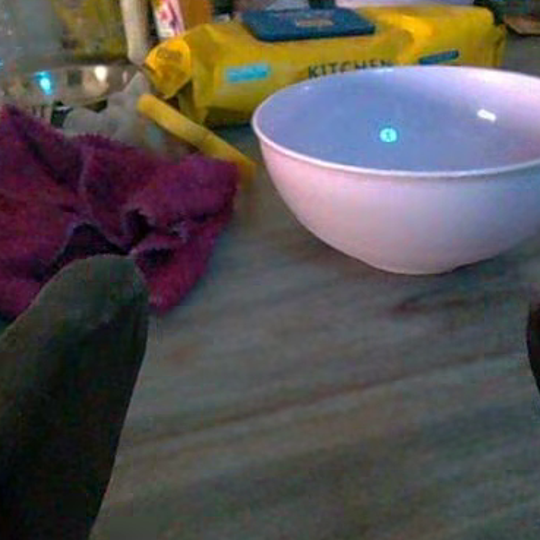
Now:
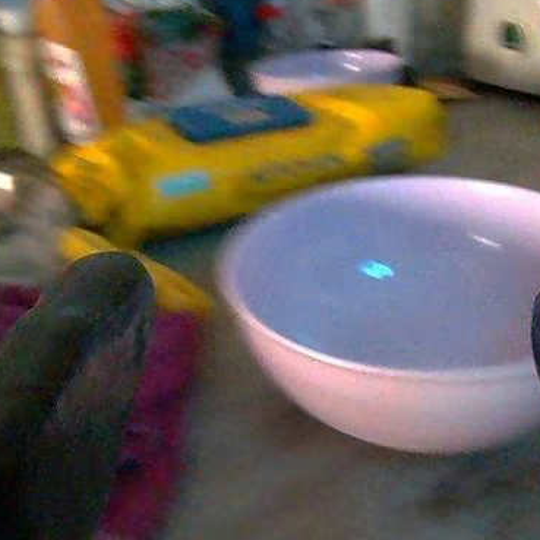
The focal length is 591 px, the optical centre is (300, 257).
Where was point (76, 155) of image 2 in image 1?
[160, 46]
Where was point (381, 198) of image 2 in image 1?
[404, 78]
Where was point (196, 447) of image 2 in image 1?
[222, 258]
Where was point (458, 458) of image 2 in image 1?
[430, 283]
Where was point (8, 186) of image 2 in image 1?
[104, 77]
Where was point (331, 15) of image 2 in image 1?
out of view
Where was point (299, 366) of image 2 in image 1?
[294, 172]
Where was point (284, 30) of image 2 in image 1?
out of view
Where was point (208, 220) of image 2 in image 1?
hidden
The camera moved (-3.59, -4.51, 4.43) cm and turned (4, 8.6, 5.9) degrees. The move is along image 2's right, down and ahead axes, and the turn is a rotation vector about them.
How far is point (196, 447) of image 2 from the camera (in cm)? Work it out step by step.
Same point in image 1: (222, 258)
Lens distortion: small
Without the rotation = (222, 258) rotated by (-4, -8.6, -5.9) degrees = (132, 313)
Parallax in y = 313 - 447 = -134 px
Pixels from centre = 313 - 257 = 56 px
Depth = (focal length * move down - pixels from centre * move ahead) / parallax = (591 * (-4.51) - 56 * 4.43) / (-134) = (-2665.41 - 248.08) / (-134) = -2913.49 / (-134) = 21.7 cm
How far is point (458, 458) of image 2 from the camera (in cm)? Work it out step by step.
Same point in image 1: (430, 283)
Lens distortion: small
Without the rotation = (430, 283) rotated by (-4, -8.6, -5.9) degrees = (344, 315)
Parallax in y = 315 - 458 = -143 px
Pixels from centre = 315 - 257 = 58 px
Depth = (focal length * move down - pixels from centre * move ahead) / parallax = (591 * (-4.51) - 58 * 4.43) / (-143) = (-2665.41 - 256.94) / (-143) = -2922.35 / (-143) = 20.4 cm
